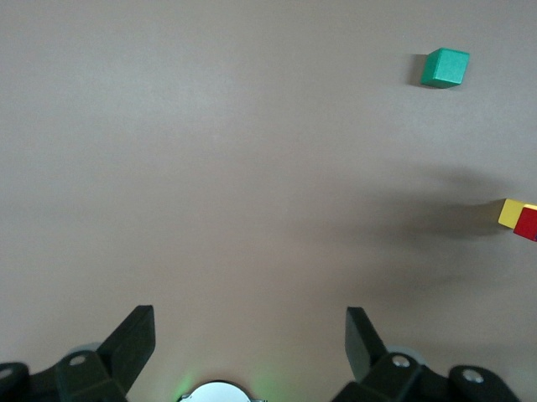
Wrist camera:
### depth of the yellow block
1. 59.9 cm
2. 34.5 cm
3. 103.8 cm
1.

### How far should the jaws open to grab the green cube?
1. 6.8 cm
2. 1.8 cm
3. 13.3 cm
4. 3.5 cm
1.

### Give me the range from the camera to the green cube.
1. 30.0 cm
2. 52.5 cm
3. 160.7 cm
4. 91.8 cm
2.

